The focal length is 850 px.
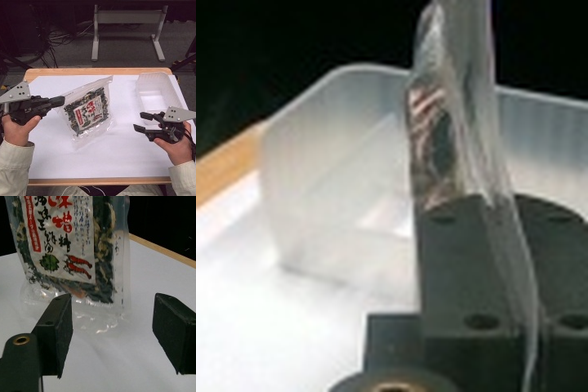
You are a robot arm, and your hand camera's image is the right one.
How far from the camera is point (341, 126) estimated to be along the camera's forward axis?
606 millimetres

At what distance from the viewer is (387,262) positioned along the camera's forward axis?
1.680ft

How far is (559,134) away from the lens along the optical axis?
55.9 cm

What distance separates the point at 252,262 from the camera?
22.46 inches

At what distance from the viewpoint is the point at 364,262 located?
1.711 feet

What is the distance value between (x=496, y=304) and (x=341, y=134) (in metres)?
0.519

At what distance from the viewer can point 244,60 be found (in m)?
1.461

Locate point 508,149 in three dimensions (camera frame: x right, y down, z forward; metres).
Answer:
(0.080, -0.031, 0.580)

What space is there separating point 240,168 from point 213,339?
24.5 centimetres

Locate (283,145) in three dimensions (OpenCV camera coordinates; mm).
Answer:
(-68, -31, 545)

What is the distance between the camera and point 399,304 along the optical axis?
52.2 centimetres

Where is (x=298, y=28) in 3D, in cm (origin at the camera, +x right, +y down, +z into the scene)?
(-14.3, -25.7, 136.7)

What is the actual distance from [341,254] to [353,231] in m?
0.023

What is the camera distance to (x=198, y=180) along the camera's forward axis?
0.690 meters

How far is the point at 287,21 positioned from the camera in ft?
4.514

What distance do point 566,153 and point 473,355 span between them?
492 mm

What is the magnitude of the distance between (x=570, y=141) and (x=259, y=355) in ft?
0.798
